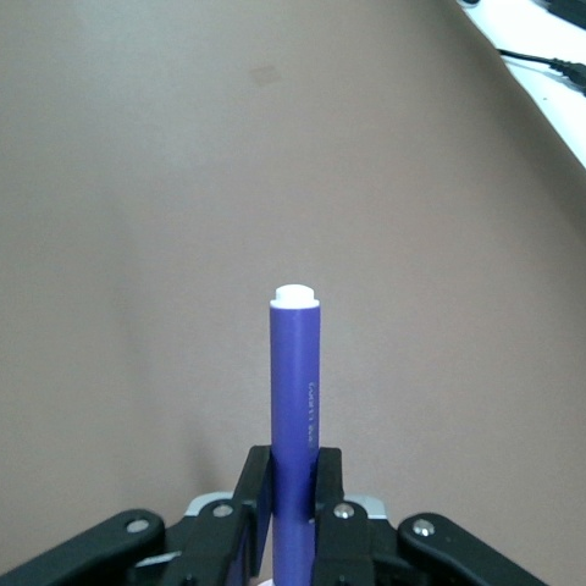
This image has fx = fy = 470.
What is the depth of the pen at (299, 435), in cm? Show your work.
Physical size ≈ 1.5 cm
Endpoints: (271, 435), (318, 435)
Size in the image = 318 - 271 = 47 px
Depth = focal length × physical size / size in the image = 470 × 1.5 / 47 = 15.0 cm
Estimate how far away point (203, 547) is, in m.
0.101
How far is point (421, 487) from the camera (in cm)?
33.3
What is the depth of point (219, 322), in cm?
35.9
